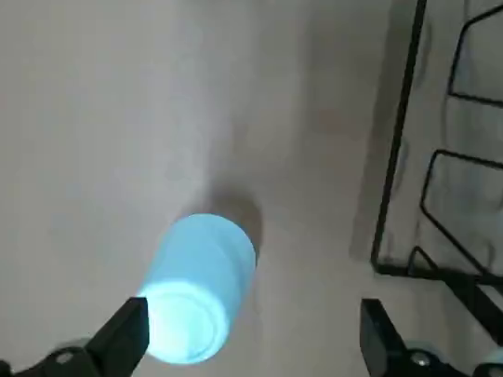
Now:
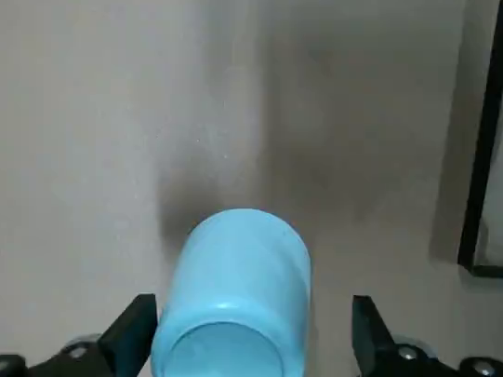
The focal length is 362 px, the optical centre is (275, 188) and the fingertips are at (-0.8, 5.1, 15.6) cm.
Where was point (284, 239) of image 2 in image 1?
[233, 238]
